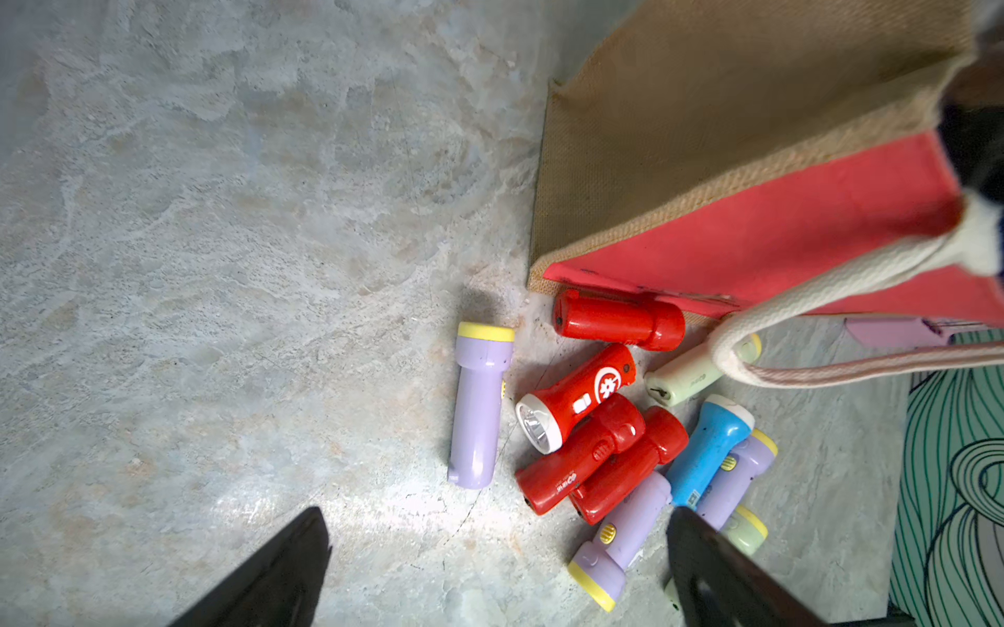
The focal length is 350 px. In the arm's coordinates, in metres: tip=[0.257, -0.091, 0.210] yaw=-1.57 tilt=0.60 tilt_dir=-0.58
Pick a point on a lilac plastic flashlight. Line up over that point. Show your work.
Lilac plastic flashlight: pixel (482, 343)
Going straight down, the gripper lands at: (408, 393)
Offset right in the picture ≈ 0.049 m
Offset up in the picture ≈ 0.038 m
Picture right, in the arm's axes = (cos(yaw), sin(yaw)) = (cos(-1.57), sin(-1.57)) = (0.001, -1.000)
Picture up, in the arm's axes = (-sin(yaw), cos(yaw)) = (1.000, 0.001)
Move = offset right · picture right + offset up · picture up = 0.049 · (0.001, -1.000) + 0.038 · (1.000, 0.001) = (0.038, -0.049) m
New position = tip + move = (0.257, -0.091) + (0.038, -0.049) = (0.295, -0.140) m
Distance to move = √(0.038² + (-0.049)²) = 0.062 m
Lined up to begin with (within 0.02 m)? 0.062 ≥ 0.02, so no
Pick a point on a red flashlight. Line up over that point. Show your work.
Red flashlight: pixel (612, 429)
Going straight down, the gripper lands at: (408, 393)
Offset right in the picture ≈ 0.168 m
Offset up in the picture ≈ -0.034 m
Picture right, in the arm's axes = (cos(yaw), sin(yaw)) = (cos(-1.57), sin(-1.57)) = (0.001, -1.000)
Picture up, in the arm's axes = (-sin(yaw), cos(yaw)) = (1.000, 0.001)
Move = offset right · picture right + offset up · picture up = 0.168 · (0.001, -1.000) + (-0.034) · (1.000, 0.001) = (-0.034, -0.168) m
New position = tip + move = (0.257, -0.091) + (-0.034, -0.168) = (0.223, -0.259) m
Distance to move = √((-0.034)² + (-0.168)²) = 0.171 m
Lined up to begin with (within 0.02 m)? 0.171 ≥ 0.02, so no
